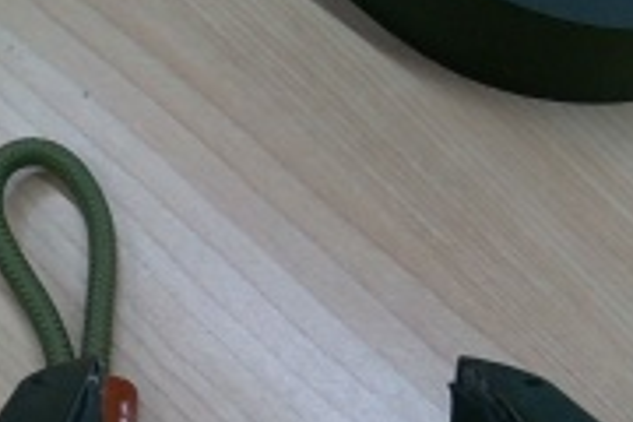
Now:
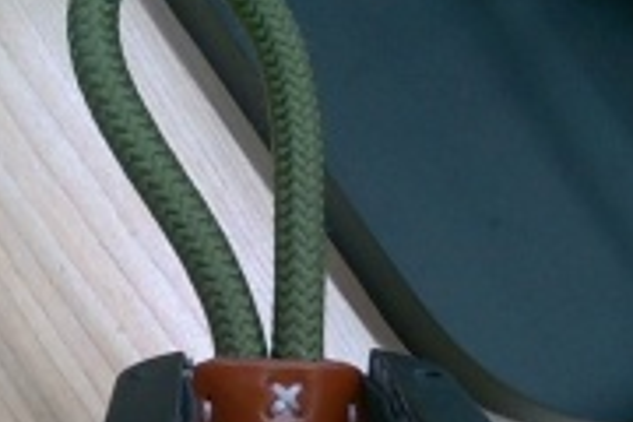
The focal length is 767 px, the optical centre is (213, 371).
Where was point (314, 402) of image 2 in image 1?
moved
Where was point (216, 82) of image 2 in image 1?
out of view
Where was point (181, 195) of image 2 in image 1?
moved
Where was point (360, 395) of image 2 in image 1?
on the gripper
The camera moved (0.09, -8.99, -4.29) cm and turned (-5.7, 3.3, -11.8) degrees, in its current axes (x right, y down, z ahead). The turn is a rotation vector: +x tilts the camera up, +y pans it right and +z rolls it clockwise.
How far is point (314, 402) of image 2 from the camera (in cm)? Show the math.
Match in image 1: it moved, so can't triangulate
Estimated depth: about 9.2 cm
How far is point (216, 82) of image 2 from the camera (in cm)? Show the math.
Match in image 1: out of view, so can't triangulate
Estimated depth: about 25.7 cm
